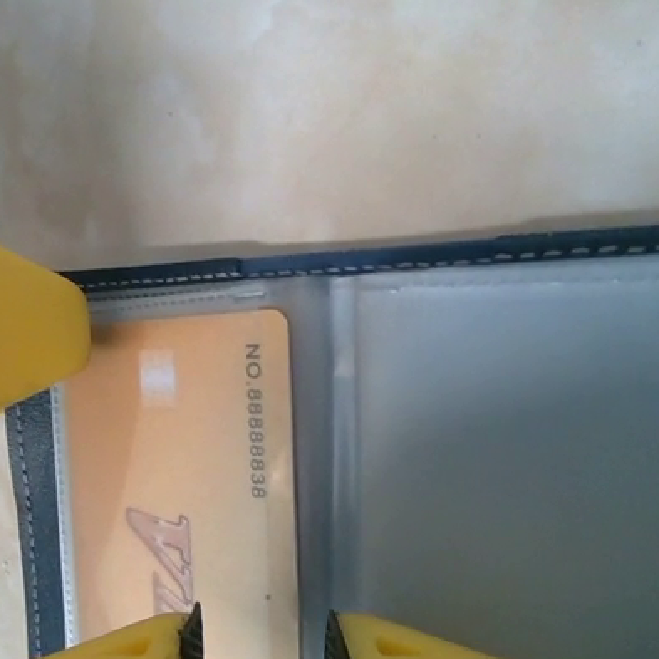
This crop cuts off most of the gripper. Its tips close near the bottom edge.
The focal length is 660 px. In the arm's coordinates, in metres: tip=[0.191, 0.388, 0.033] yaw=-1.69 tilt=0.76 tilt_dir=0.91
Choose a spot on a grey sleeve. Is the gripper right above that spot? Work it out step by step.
Grey sleeve: at (562, 490)
Where the gripper would land: (338, 602)
Gap right in the image ≈ 0.033 m
Gap up in the image ≈ 0.023 m
Image right, in the arm's axes = (cos(yaw), sin(yaw)) = (cos(-1.69), sin(-1.69)) = (-0.119, -0.993)
Image up, in the arm's axes = (-sin(yaw), cos(yaw)) = (0.993, -0.119)
Move = gap right * image right + gap up * image up = 0.033 * (-0.119, -0.993) + 0.023 * (0.993, -0.119) = (0.019, -0.036) m
Target = tip + move = (0.191, 0.388) + (0.019, -0.036) = (0.210, 0.352) m
Distance to move = sqrt(0.019^2 + (-0.036)^2) = 0.041 m
Lined up (within 0.02 m)? 0.041 >= 0.02, so no
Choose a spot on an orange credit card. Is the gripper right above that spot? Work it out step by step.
Orange credit card: at (208, 473)
Where the gripper would land: (338, 602)
Gap right in the image ≈ -0.024 m
Gap up in the image ≈ 0.019 m
Image right, in the arm's axes = (cos(yaw), sin(yaw)) = (cos(-1.69), sin(-1.69)) = (-0.119, -0.993)
Image up, in the arm's axes = (-sin(yaw), cos(yaw)) = (0.993, -0.119)
Move = gap right * image right + gap up * image up = -0.024 * (-0.119, -0.993) + 0.019 * (0.993, -0.119) = (0.022, 0.022) m
Target = tip + move = (0.191, 0.388) + (0.022, 0.022) = (0.213, 0.410) m
Distance to move = sqrt(0.022^2 + 0.022^2) = 0.031 m
Lined up (within 0.02 m)? 0.031 >= 0.02, so no
